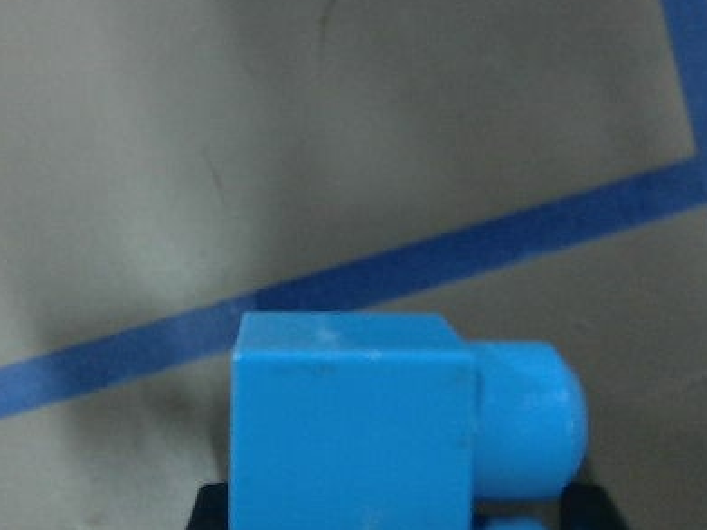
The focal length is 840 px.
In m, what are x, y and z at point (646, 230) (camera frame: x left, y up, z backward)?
(-0.060, 0.007, -0.172)

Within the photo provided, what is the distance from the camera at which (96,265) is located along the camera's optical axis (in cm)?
16.9

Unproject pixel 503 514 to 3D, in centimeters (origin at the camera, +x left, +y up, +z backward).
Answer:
(-2.8, -4.6, -15.9)

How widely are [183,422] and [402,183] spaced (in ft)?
0.22

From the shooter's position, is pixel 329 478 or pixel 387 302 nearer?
pixel 329 478

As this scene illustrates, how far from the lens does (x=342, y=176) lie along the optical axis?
0.552 ft

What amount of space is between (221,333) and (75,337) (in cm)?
3.0

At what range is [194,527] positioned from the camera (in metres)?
0.13

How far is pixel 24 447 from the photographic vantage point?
17.3 cm

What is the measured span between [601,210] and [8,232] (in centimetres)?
12.0

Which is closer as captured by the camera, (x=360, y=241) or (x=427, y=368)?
(x=427, y=368)

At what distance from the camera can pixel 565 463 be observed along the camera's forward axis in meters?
0.14

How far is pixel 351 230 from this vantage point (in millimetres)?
170

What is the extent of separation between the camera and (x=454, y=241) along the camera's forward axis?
0.559ft

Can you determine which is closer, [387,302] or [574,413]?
[574,413]

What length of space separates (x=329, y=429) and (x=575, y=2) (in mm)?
99

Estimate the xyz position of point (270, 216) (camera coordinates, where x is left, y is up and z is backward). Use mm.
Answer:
(17, 10, -169)

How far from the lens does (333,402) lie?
125 millimetres

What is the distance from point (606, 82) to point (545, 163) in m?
0.02

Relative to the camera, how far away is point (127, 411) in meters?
0.17

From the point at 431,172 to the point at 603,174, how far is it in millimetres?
35
